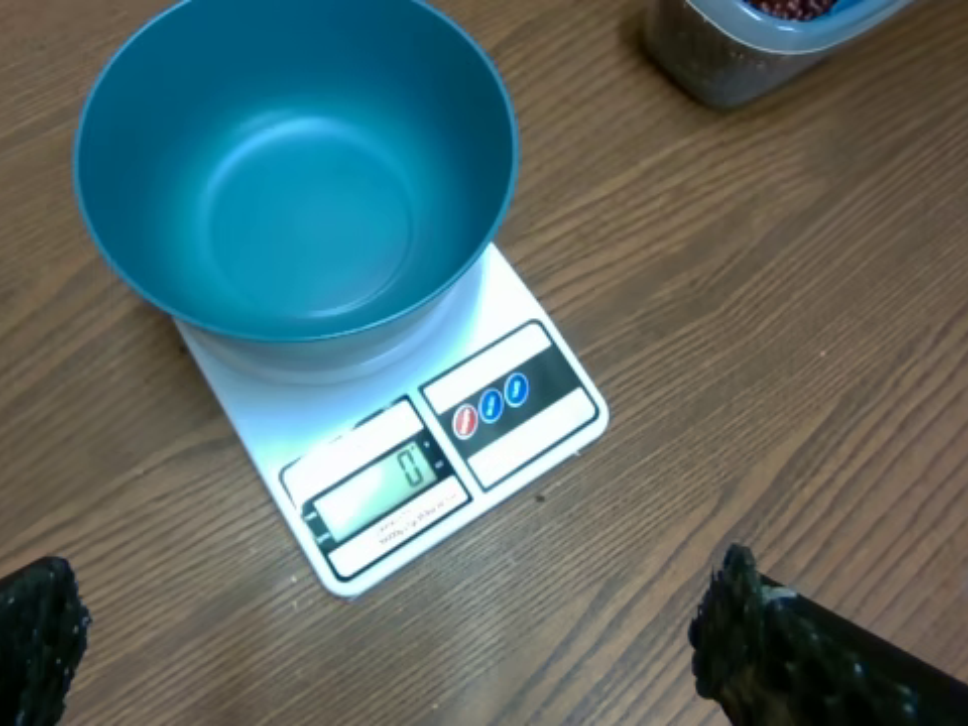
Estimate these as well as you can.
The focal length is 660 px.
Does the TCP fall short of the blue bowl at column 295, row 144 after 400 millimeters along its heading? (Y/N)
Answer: N.
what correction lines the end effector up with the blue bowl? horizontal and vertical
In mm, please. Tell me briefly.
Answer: Translate 52 millimeters left and 29 millimeters up.
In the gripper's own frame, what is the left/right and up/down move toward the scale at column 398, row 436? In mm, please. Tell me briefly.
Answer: Shift 2 millimeters left and 86 millimeters down.
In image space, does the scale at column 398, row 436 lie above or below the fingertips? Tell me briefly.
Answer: In the picture, the scale at column 398, row 436 is above the fingertips.
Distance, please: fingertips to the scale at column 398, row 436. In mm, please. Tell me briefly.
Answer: Approximately 199 millimeters.
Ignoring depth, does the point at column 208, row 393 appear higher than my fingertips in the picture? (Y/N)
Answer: Y.
